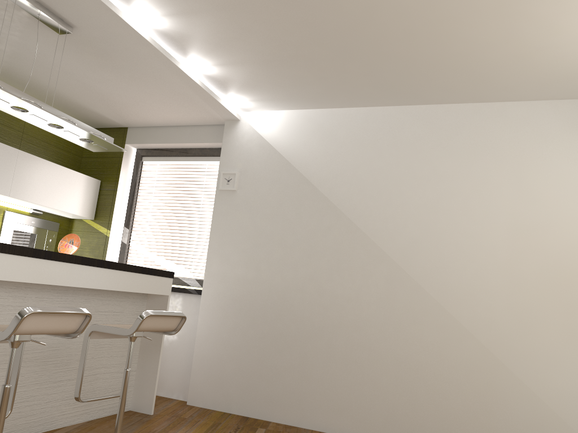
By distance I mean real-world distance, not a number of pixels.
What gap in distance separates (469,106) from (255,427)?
3102 mm

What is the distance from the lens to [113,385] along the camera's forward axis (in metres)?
3.83

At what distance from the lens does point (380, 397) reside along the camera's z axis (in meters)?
3.90

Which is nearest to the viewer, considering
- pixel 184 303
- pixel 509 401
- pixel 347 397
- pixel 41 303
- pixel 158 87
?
pixel 41 303

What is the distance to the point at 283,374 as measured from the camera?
4202mm

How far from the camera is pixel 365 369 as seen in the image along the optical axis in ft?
13.1

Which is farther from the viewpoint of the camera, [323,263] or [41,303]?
[323,263]

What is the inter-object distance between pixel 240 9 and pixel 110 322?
7.95 ft

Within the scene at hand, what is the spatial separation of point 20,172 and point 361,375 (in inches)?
135

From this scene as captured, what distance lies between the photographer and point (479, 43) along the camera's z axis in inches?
127

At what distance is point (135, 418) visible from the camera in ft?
12.5

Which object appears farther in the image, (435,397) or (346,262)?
(346,262)

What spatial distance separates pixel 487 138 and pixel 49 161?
3.94 m

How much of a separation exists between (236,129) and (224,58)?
110 centimetres

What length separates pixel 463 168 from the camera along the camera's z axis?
13.2 feet

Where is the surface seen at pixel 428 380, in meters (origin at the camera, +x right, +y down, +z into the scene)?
(1.06, 1.25, 3.81)

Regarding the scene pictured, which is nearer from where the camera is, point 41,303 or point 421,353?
point 41,303

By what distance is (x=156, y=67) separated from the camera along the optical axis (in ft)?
12.7

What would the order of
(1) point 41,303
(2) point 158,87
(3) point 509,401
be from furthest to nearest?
1. (2) point 158,87
2. (3) point 509,401
3. (1) point 41,303

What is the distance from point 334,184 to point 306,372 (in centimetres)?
161

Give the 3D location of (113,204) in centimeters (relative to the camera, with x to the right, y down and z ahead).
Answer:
(-186, -12, 531)

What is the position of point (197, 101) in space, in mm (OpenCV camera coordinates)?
(-815, -1032, 4475)

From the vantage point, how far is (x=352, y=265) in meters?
4.18
